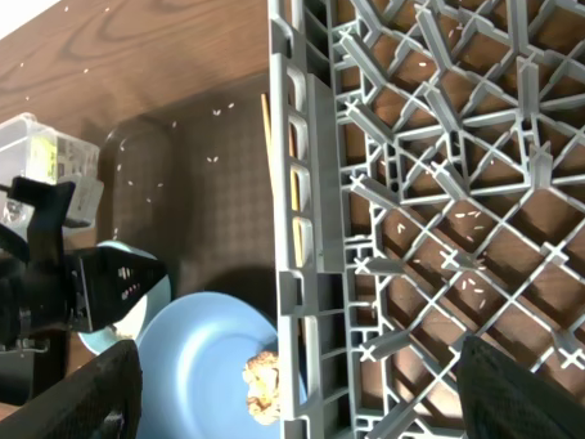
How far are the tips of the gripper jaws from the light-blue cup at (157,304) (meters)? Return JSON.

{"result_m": 0.368}

